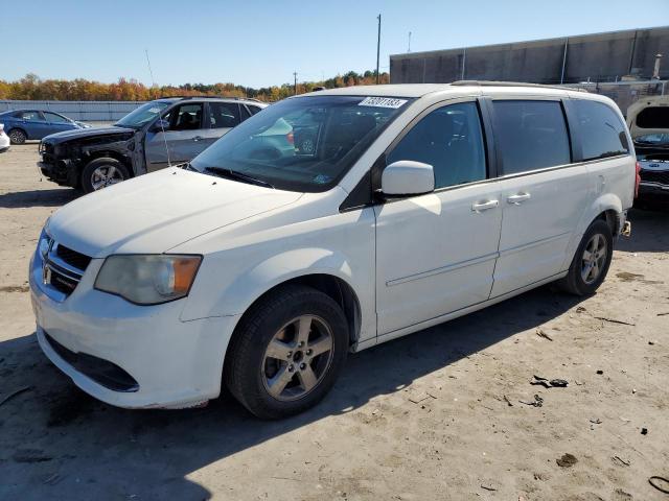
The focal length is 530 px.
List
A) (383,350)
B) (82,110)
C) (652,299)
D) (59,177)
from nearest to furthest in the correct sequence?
(383,350), (652,299), (59,177), (82,110)

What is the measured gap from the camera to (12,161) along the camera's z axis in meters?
15.8

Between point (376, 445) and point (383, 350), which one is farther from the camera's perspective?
point (383, 350)

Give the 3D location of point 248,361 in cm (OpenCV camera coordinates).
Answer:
(-44, 57, 271)

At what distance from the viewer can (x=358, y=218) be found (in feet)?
9.90

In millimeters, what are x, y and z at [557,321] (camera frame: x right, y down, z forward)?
(1921, 616, 4555)

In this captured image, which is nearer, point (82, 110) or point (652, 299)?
point (652, 299)

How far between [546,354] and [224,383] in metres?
2.42

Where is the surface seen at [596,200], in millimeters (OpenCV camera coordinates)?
(2316, -439, 4680)

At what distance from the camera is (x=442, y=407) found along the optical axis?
3.21 metres

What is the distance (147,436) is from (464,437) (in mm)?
1731

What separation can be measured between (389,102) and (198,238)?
163 cm

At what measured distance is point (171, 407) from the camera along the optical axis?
2.62m

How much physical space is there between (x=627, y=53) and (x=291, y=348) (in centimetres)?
4205

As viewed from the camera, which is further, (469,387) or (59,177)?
(59,177)

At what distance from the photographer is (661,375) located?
3.68 meters

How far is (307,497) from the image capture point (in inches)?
96.7

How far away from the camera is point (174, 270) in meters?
2.51

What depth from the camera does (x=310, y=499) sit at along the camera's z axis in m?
2.44

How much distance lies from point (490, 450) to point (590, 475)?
0.49 m

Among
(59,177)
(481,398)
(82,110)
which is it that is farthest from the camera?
(82,110)

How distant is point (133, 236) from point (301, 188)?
37.6 inches

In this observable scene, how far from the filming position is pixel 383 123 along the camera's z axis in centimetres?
328
